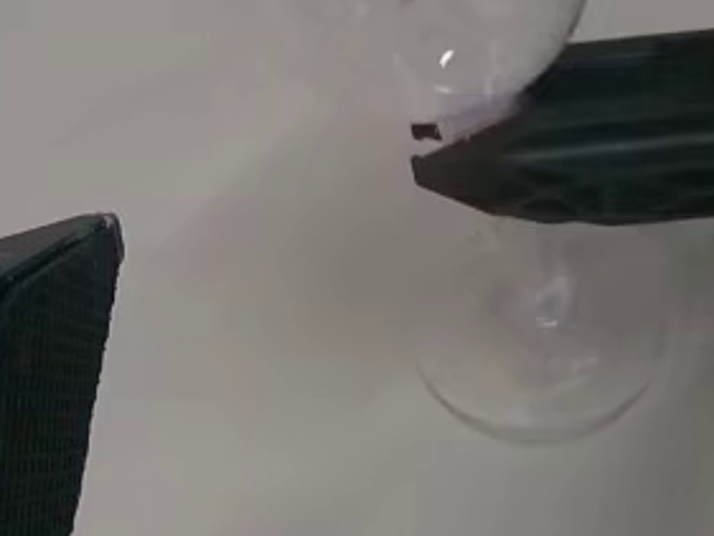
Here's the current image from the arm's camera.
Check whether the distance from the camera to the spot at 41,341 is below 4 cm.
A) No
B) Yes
A)

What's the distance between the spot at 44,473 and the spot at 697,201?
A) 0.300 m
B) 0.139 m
B)

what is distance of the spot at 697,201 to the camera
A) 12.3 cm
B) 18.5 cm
B)

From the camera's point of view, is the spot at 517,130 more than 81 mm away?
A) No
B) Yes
B)

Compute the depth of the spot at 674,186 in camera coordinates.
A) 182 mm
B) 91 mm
A)

